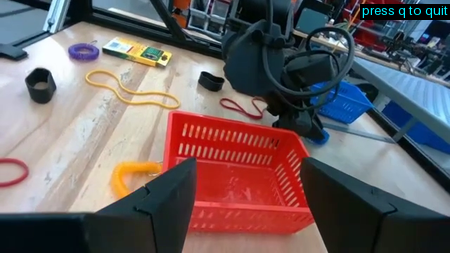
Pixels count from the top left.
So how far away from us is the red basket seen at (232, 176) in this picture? 27 cm.
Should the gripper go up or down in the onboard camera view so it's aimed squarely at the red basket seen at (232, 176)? Down.
